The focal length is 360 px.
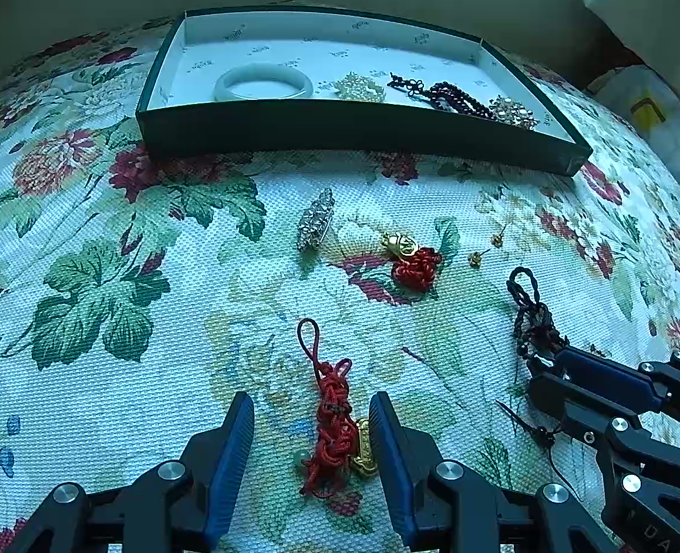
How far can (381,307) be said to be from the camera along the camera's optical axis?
157mm

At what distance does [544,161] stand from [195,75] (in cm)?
28.2

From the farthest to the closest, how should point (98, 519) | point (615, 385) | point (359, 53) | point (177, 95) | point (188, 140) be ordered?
point (359, 53), point (177, 95), point (188, 140), point (615, 385), point (98, 519)

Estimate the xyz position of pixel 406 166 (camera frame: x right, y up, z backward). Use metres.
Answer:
(0.041, 0.068, -0.215)

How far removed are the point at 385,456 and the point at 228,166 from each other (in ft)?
0.547

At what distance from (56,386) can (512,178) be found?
11.66 inches

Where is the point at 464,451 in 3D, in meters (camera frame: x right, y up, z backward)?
(0.052, -0.069, -0.128)

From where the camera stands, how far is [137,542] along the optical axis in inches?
1.76

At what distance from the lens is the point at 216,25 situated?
0.279 meters

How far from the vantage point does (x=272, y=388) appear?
12.9 cm

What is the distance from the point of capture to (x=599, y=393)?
0.403 ft

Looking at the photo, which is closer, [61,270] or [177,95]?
[61,270]

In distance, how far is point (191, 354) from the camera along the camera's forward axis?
0.130m

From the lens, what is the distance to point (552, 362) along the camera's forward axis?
0.140 metres

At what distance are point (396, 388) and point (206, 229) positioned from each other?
0.112 metres

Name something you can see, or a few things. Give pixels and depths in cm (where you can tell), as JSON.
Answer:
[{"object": "green tray", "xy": [354, 128], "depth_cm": 19.7}, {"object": "dark bead string", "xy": [448, 96]}, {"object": "pale bangle", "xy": [263, 90]}, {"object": "silver brooch", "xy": [316, 219], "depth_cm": 16.6}, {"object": "gold charm", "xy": [363, 451], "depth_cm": 11.8}, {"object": "gold ornament", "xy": [400, 246], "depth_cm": 17.1}]

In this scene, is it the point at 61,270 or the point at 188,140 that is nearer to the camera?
the point at 61,270

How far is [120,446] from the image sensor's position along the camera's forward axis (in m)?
0.104
